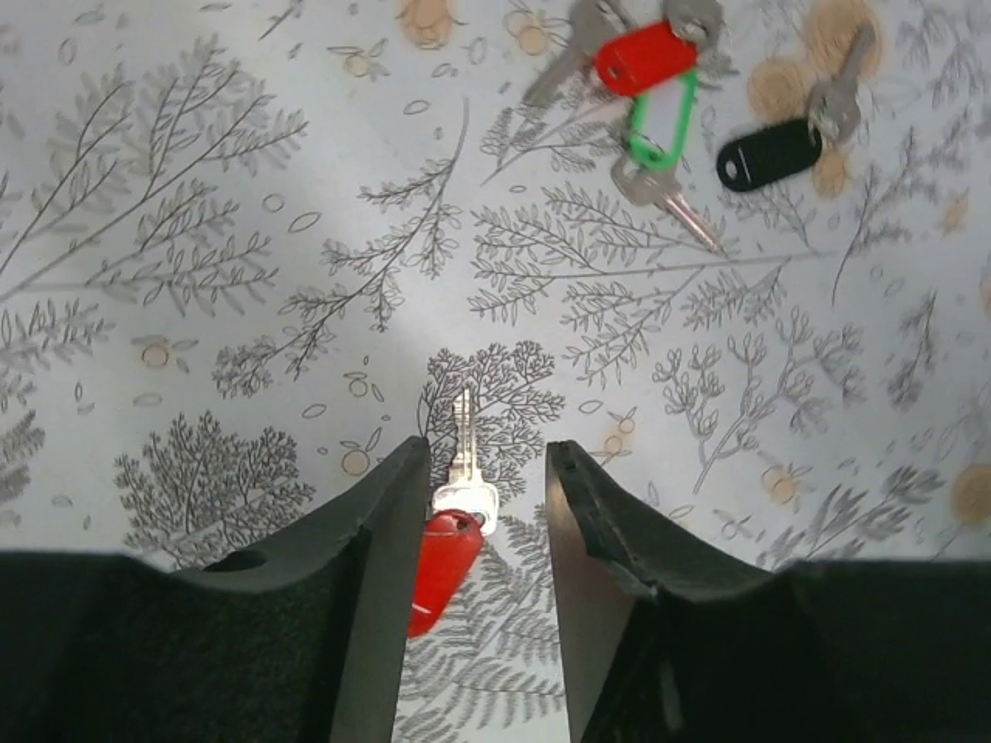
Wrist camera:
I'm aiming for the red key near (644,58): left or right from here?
right

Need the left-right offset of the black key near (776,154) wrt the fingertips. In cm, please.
11.5cm right

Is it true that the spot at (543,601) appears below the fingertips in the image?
yes

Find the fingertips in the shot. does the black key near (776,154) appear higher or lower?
higher

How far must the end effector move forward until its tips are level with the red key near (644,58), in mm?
approximately 150mm

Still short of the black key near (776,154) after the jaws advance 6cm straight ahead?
yes

